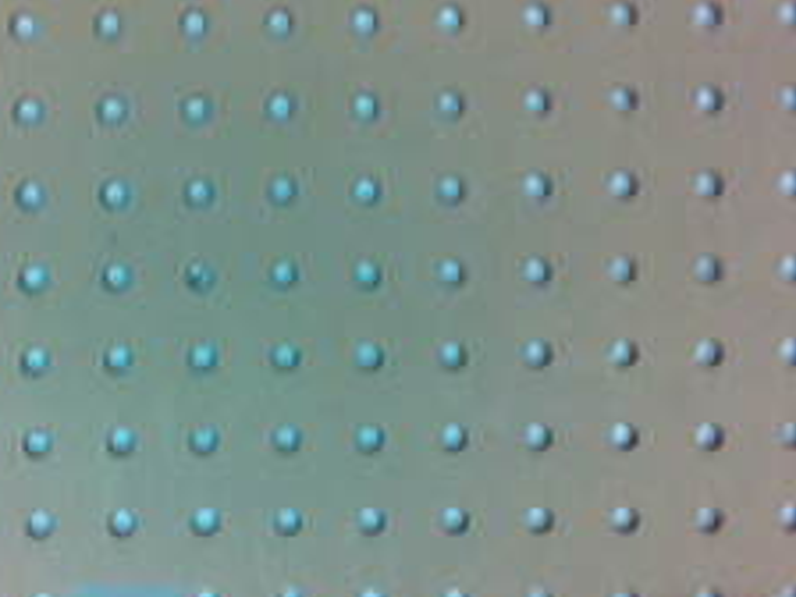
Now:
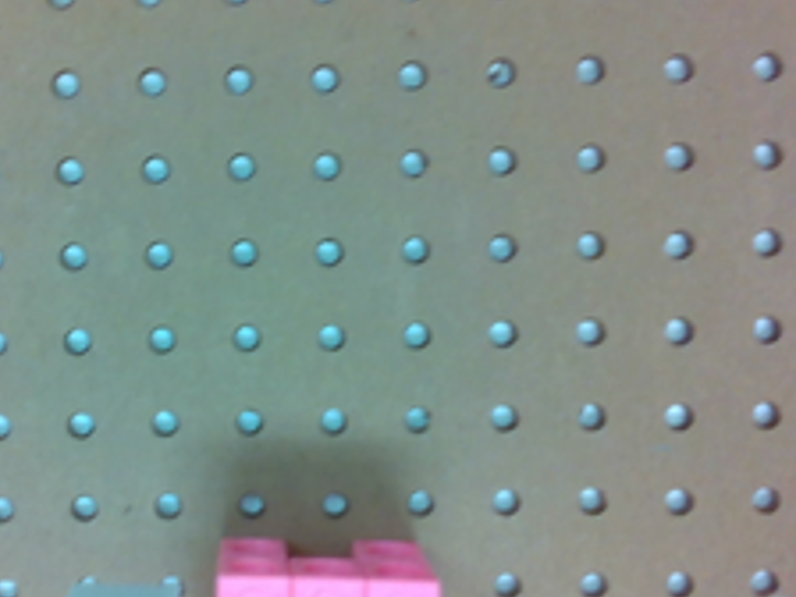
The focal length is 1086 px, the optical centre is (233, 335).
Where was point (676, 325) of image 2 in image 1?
[370, 514]
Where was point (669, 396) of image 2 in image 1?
[363, 583]
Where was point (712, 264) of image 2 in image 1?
[401, 458]
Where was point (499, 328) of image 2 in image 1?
[202, 516]
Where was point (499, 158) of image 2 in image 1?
[200, 355]
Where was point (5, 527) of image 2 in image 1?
out of view
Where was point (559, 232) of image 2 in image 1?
[257, 427]
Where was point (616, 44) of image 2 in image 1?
[308, 251]
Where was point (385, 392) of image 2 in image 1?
[92, 579]
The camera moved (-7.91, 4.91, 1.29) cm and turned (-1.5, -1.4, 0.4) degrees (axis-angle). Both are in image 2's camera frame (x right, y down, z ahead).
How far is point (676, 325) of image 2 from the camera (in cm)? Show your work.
In image 1: (370, 514)
Lens distortion: small
With the camera's turn undone = (370, 514) rotated by (1.5, 1.4, -0.4) degrees = (398, 484)
Disparity in x = 398 - 676 = -278 px
Pixels from centre = 398 - 233 = 165 px
Depth = (focal length * move right - pixels from centre * move ahead) / disparity = (1086 * (-7.91) - 165 * 1.29) / (-278) = (-8590.26 - 212.85) / (-278) = -8803.11 / (-278) = 31.7 cm
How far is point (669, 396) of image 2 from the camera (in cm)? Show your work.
In image 1: (363, 583)
Lens distortion: small
With the camera's turn undone = (363, 583) rotated by (1.5, 1.4, -0.4) degrees = (391, 553)
Disparity in x = 391 - 669 = -278 px
Pixels from centre = 391 - 233 = 158 px
Depth = (focal length * move right - pixels from centre * move ahead) / disparity = (1086 * (-7.91) - 158 * 1.29) / (-278) = (-8590.26 - 203.82) / (-278) = -8794.08 / (-278) = 31.6 cm
